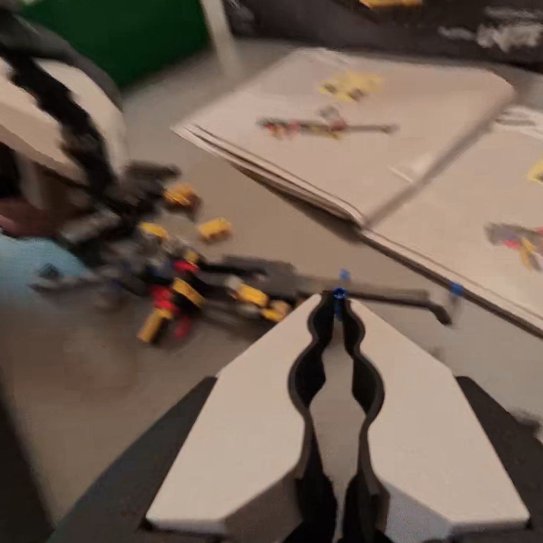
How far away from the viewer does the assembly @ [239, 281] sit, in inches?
Close to 9.4 inches.
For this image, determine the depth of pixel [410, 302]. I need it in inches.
About 7.8 inches from the camera.
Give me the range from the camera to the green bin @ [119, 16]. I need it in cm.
About 50.7 centimetres.
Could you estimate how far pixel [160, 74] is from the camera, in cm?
That's 56.0 centimetres.
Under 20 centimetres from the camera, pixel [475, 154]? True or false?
False
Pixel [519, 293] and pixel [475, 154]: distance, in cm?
Approximately 13.9 centimetres.
